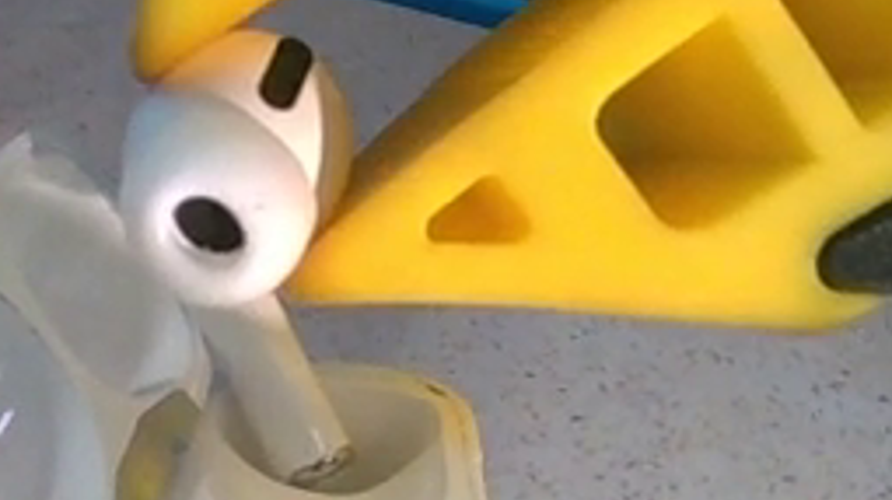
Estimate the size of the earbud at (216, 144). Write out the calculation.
Physical size: about 1.3 cm
Edges: (158, 86), (309, 237)
Apparent size = sqrt((309 - 158)^2 + (237 - 86)^2) = 214 px
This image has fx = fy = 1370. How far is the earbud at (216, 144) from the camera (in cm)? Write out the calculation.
Depth = focal length * physical size / apparent size = 1370 * 1.3 / 214 = 8.3 cm
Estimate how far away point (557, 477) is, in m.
0.40
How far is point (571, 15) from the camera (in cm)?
8.6
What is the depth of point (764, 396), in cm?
44.8
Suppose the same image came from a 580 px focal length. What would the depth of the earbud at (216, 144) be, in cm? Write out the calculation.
Depth = focal length * physical size / apparent size = 580 * 1.3 / 214 = 3.5 cm
